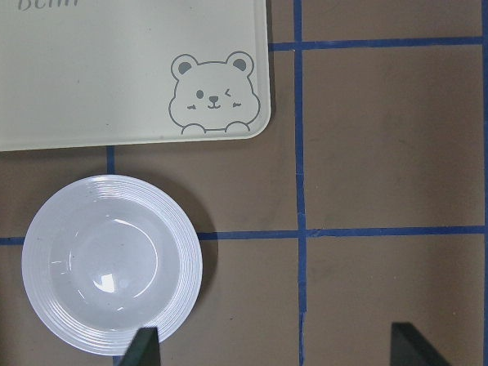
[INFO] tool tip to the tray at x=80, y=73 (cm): 44.4
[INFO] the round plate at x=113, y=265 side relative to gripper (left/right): left
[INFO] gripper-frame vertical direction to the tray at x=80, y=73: up
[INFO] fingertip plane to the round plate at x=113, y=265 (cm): 32.1
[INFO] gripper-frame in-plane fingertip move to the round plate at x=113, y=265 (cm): left by 18.2 / down by 6.1
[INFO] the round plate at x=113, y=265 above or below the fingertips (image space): above
